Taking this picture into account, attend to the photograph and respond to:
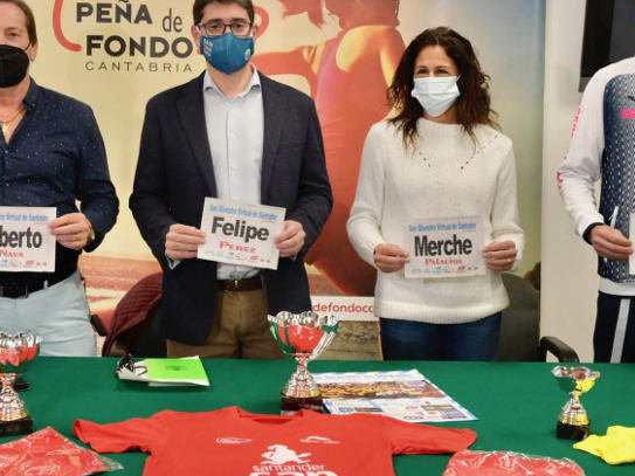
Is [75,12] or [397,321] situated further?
[75,12]

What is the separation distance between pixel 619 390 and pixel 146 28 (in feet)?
9.65

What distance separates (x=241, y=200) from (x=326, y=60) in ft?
6.19

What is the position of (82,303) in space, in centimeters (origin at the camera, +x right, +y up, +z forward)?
(-72, -20, 279)

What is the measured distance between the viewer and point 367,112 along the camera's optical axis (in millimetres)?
4559

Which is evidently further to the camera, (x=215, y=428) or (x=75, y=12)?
(x=75, y=12)

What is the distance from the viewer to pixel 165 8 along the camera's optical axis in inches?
174

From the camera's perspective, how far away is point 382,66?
15.0 ft

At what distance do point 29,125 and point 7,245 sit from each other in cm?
41

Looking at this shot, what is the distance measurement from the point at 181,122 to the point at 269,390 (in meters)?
1.05

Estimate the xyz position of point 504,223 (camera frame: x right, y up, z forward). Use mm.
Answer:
(592, 45, 3009)

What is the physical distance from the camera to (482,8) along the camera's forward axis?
15.2 ft

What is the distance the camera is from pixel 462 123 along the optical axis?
3.04 meters

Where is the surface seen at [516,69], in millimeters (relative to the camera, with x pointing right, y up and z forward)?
(973, 830, 4657)

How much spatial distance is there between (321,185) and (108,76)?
72.6 inches

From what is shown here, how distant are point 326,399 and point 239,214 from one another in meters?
0.76

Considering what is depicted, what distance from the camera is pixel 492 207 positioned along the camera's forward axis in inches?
120

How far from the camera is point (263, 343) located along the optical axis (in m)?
2.93

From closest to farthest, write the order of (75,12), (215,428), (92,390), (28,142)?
(215,428)
(92,390)
(28,142)
(75,12)

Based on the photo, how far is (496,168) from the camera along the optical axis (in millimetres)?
3004

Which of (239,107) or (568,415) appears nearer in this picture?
(568,415)

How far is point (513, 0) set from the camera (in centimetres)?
463

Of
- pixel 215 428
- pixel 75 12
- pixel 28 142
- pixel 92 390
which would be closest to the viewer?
pixel 215 428
